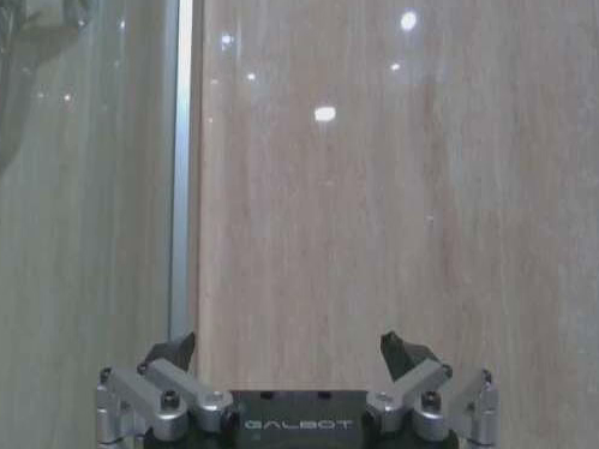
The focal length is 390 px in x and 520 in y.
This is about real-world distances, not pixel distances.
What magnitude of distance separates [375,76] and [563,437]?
1.315 ft

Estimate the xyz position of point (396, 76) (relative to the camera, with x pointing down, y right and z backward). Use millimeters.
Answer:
(-150, 131, -536)

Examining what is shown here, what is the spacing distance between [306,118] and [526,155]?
0.280 metres

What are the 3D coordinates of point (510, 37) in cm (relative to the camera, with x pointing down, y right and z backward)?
(-18.3, 27.5, -52.2)

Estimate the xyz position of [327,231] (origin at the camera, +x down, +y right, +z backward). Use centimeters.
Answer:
(0.8, 3.6, -52.3)

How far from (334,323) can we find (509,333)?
0.695 ft

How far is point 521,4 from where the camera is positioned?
525mm

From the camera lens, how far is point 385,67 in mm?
538

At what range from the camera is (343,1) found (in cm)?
53.6

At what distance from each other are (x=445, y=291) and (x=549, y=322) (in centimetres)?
12.0

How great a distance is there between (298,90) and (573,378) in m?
0.426

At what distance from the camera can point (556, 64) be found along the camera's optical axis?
0.511 meters

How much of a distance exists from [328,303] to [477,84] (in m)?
0.290

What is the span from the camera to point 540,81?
51.1 centimetres

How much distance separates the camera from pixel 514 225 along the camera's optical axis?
49.7cm

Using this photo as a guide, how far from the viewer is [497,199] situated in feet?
1.648

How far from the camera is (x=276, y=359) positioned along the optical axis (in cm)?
51.0

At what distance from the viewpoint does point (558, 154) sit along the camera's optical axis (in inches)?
19.68
